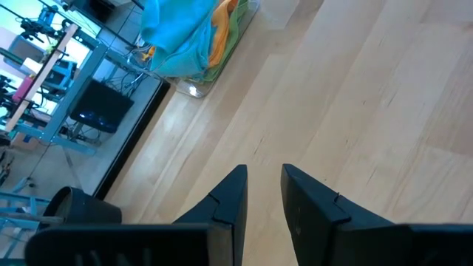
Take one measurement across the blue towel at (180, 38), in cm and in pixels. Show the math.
True size ≈ 11.8 cm
Endpoints: (143, 38), (211, 38)
Size in the image = 211 − 143 = 68 px
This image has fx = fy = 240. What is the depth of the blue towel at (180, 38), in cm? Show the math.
Distance from the camera = focal length × true size / size in the image = 240 × 11.8 / 68 = 41.6 cm
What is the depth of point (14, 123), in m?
2.547
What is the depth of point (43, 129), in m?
2.848
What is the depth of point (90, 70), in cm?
275.0
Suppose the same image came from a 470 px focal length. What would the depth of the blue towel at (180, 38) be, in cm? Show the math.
Distance from the camera = focal length × true size / size in the image = 470 × 11.8 / 68 = 81.6 cm
